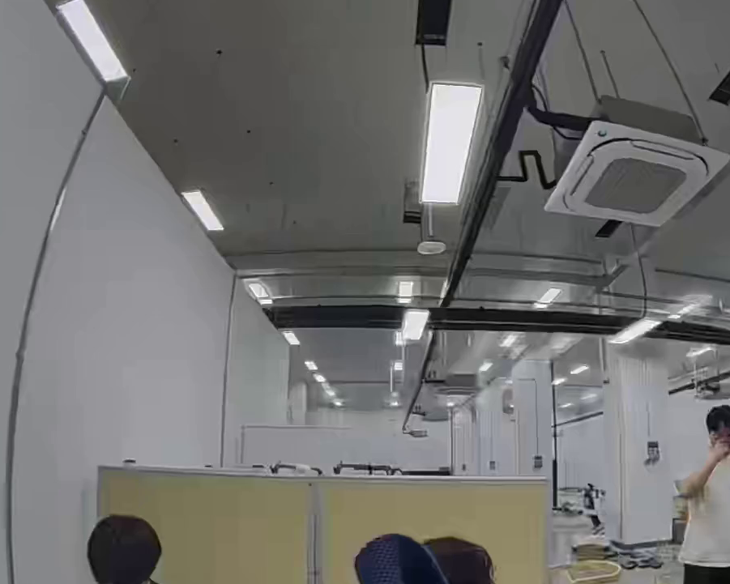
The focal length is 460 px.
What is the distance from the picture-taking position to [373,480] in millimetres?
1769

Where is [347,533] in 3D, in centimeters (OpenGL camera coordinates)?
(-8.4, -97.5, -169.2)

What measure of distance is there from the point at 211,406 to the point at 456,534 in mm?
2317

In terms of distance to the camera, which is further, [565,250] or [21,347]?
[565,250]

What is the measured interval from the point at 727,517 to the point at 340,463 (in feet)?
9.933

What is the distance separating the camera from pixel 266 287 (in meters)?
7.052

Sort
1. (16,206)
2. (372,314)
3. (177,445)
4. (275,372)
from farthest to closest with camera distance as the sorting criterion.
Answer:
(372,314), (275,372), (177,445), (16,206)

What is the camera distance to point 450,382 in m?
6.991

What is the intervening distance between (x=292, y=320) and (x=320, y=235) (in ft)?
5.277

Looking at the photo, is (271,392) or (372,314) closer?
(271,392)

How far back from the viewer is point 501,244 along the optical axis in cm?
752.0

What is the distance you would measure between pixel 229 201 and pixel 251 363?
3296 mm

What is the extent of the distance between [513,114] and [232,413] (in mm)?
3202

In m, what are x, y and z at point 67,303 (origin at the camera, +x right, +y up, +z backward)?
(-1.268, 0.024, -1.739)

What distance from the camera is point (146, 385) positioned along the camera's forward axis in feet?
7.819

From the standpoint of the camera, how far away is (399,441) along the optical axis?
6.562 meters

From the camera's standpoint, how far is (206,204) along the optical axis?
6.820 metres

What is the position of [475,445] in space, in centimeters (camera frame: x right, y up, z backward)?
(170.9, -231.1, -662.3)

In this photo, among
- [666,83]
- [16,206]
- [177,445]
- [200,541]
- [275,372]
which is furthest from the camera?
[275,372]

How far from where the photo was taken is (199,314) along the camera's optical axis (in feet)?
10.674

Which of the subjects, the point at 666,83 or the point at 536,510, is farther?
the point at 666,83

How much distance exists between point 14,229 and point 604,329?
711.5cm

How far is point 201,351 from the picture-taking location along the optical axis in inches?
127.49
